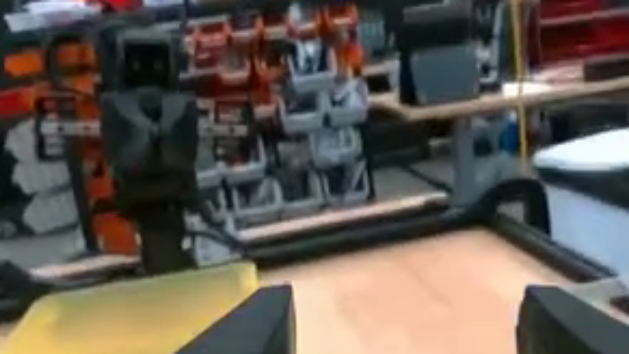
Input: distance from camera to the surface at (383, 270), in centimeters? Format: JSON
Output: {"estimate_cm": 73}
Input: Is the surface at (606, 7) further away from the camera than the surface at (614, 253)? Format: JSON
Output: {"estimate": true}
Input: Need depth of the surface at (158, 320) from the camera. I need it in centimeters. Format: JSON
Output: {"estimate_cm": 58}
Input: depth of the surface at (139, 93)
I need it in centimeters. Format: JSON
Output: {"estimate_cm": 60}
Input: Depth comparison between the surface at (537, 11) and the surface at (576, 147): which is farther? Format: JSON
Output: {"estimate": "surface at (537, 11)"}
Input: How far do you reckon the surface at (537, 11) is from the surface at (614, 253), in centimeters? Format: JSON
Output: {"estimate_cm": 309}
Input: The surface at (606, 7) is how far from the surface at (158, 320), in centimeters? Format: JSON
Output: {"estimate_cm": 507}
